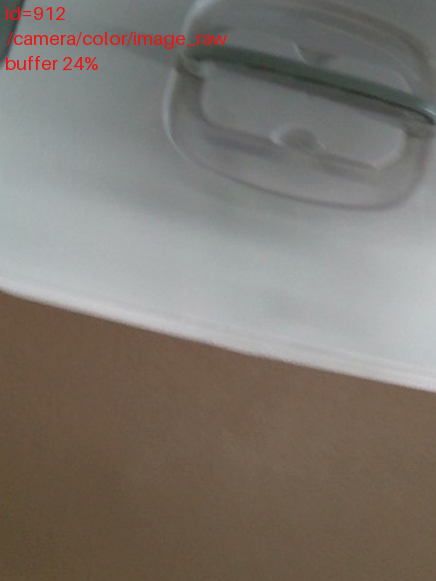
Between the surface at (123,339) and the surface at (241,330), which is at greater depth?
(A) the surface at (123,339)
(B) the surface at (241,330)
A
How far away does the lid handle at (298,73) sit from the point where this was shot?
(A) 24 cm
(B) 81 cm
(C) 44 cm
A
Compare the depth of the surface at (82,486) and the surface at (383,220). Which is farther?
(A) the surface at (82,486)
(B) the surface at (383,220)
A
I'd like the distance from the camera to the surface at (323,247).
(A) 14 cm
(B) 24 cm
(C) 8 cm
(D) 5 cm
B
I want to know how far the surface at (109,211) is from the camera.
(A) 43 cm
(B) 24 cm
B
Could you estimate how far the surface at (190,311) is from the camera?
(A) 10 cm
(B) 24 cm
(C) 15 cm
B
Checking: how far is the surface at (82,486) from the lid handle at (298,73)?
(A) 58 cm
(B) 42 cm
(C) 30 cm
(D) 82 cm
C
